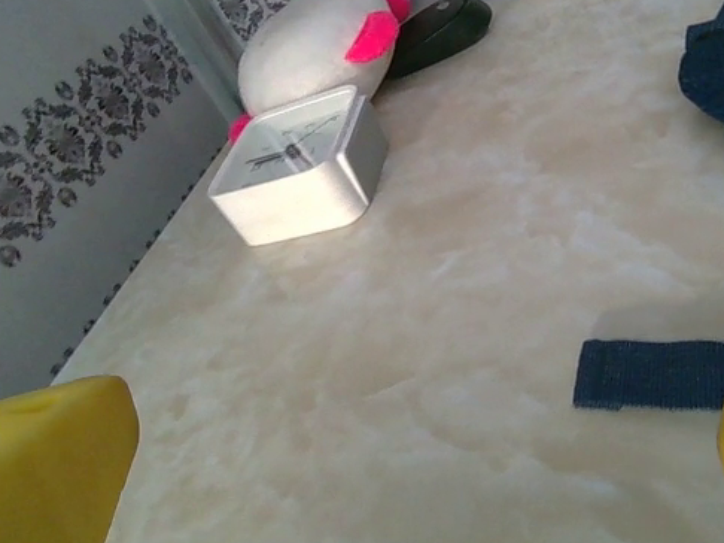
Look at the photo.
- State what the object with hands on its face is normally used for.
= Telling the time
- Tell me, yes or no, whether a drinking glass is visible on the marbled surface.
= No, there is no drinking glass visible on the surface.
- Do we move right or left to line up with the loose dark-blue strap located at x=699, y=372?
= right
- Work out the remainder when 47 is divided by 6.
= The remainder is 5.
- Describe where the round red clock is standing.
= The clock is square and white rather than round and red, and it stands near the wall at the upper left.
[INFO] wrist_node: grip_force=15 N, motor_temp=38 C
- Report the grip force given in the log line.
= The grip force in the log is 15 N.
- I want to know how far the loose dark-blue strap located at x=699, y=372 is from the camera. In centimeters, please.
= 17.4
